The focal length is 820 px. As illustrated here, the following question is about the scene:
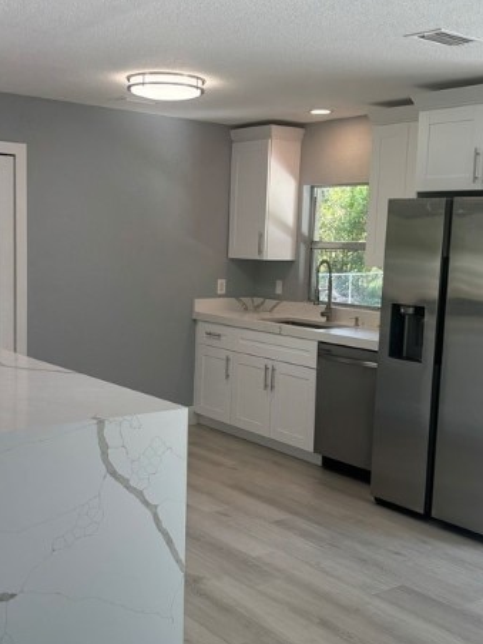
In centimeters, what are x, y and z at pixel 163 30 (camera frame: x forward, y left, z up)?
(338, 32, 120)

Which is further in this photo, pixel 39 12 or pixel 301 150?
pixel 301 150

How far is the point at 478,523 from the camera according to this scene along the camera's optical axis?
13.3ft

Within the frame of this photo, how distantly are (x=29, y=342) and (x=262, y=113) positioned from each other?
2208mm

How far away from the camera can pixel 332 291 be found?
6024mm

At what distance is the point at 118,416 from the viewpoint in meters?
2.52

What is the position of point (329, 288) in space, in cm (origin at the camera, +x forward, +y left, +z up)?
(592, -64, 24)

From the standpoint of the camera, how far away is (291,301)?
6.32 m

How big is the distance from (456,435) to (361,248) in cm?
201

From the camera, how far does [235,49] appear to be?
3.68 metres

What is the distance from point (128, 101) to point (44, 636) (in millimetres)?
3744

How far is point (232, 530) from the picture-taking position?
409cm

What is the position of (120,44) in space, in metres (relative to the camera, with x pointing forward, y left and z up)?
(3.66, 0.54, 1.23)

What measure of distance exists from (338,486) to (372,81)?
7.61ft

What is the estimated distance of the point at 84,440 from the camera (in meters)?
2.46

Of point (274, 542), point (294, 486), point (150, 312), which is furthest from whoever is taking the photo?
point (150, 312)

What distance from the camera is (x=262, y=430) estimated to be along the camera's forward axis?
5.68 m

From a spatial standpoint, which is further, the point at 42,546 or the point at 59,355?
the point at 59,355

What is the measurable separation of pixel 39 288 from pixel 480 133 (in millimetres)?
2931

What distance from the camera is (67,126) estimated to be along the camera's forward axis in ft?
17.8

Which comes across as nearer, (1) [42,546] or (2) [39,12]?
(1) [42,546]

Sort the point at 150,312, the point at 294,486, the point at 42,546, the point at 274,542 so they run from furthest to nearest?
the point at 150,312
the point at 294,486
the point at 274,542
the point at 42,546

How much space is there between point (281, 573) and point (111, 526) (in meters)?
1.28
